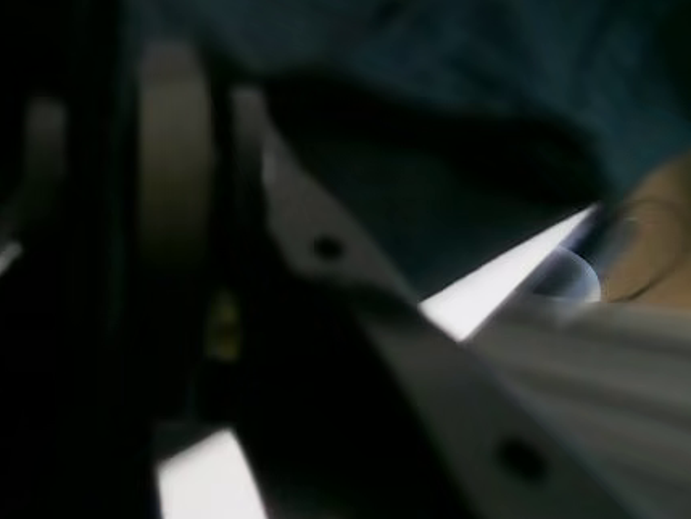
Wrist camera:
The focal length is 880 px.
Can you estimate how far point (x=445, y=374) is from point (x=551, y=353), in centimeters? About 27.9 centimeters.
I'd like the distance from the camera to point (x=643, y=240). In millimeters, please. About 1608 millimeters.
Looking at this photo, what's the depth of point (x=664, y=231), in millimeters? About 1631 millimeters.
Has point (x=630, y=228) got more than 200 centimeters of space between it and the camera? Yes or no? No.
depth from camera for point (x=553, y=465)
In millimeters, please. About 71 millimeters.
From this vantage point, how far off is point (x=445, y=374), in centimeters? About 7.8 centimeters.
